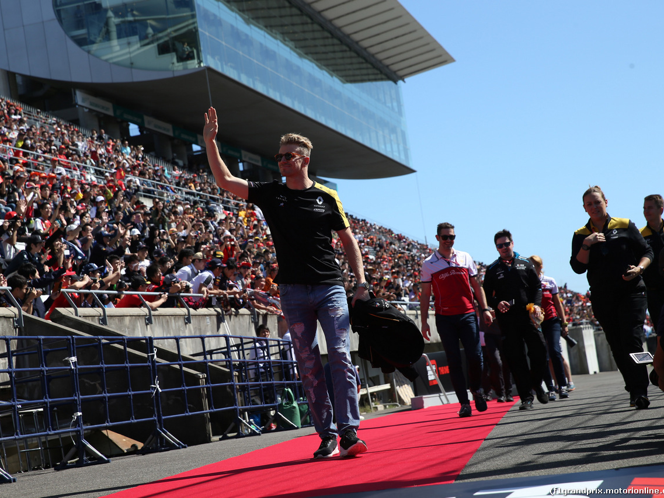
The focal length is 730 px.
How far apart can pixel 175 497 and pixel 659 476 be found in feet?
7.24

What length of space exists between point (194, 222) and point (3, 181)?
6.21 m

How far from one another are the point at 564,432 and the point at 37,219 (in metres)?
10.2

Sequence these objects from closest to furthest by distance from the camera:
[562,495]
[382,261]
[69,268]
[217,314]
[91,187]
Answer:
[562,495], [69,268], [217,314], [91,187], [382,261]

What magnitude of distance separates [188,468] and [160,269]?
8076 millimetres

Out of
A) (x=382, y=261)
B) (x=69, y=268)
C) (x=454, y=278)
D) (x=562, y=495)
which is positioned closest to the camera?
(x=562, y=495)

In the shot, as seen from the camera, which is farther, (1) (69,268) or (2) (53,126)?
(2) (53,126)

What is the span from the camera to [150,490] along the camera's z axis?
4.02 metres

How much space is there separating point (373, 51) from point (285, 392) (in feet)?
141

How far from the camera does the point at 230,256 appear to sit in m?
15.9

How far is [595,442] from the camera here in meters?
4.01

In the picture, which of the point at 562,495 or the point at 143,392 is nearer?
the point at 562,495

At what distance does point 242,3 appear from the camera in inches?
1508

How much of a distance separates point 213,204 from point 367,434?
69.8 feet

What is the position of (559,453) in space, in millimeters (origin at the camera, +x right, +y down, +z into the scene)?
(1129, 1016, 3677)

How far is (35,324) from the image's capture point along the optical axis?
9036 mm

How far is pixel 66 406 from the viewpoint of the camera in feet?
30.0

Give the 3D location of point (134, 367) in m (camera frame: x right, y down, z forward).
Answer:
(-2.35, 1.41, 8.66)

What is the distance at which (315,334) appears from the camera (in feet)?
14.7

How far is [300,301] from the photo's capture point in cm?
455

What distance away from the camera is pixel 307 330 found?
15.1ft

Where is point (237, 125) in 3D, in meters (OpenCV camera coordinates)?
(-5.51, -7.26, 42.92)

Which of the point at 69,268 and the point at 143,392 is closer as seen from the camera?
the point at 143,392
